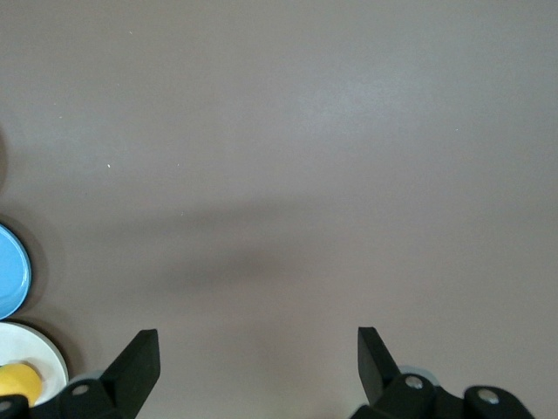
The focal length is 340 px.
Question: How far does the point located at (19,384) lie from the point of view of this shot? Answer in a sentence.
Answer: Judging by eye, the point located at (19,384) is 57 cm from the camera.

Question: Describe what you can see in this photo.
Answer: Most of the view is a bare, smooth grey surface with soft shadows and a faint shine. Part of a blue item shows at the left edge, with a white item holding something yellow below it. Two black gripper fingers reach in from the bottom.

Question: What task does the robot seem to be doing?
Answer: Possibly moving tabletop items, but it's unclear

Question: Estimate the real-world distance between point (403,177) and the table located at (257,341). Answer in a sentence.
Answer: The distance of point (403,177) from the table located at (257,341) is about 38 cm.

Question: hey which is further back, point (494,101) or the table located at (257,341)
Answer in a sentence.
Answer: Between point (494,101) and the table located at (257,341), the greater distance from the camera belongs to the table located at (257,341).

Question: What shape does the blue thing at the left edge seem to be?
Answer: It looks round, though part of it is cut off by the edge of the photo.

